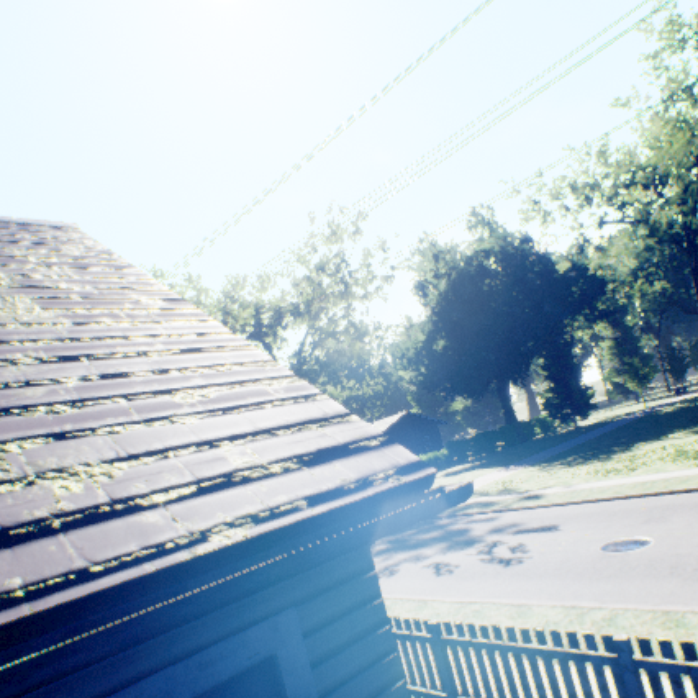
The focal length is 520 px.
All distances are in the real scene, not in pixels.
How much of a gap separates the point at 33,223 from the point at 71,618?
699 centimetres

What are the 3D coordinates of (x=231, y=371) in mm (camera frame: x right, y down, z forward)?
(-902, 204, 4146)

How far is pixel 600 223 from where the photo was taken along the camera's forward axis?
35.7 metres

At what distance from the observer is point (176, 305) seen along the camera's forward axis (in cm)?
545

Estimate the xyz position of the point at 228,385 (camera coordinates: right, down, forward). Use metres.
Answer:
(-0.87, 0.30, 3.87)

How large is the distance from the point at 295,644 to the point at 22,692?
133cm

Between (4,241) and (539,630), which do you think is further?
(4,241)

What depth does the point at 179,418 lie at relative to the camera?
327 cm

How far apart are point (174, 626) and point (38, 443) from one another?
137cm

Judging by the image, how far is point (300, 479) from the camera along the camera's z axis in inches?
113

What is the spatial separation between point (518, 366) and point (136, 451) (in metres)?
53.1

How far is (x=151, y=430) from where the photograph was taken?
3.08 metres

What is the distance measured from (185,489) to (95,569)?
642 mm

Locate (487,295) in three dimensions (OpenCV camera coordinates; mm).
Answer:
(14737, -5205, 55868)

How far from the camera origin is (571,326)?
73.2m

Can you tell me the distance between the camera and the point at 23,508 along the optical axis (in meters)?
2.26

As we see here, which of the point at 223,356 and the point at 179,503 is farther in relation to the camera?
the point at 223,356

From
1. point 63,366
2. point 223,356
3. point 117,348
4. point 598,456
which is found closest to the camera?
point 63,366

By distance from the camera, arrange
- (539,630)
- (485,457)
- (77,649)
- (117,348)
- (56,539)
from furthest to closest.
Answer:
1. (485,457)
2. (539,630)
3. (117,348)
4. (56,539)
5. (77,649)

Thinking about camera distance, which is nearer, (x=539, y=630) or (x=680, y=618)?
(x=539, y=630)

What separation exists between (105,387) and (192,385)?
1.80ft

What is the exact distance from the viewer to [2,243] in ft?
20.7

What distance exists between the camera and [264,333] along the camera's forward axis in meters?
41.8
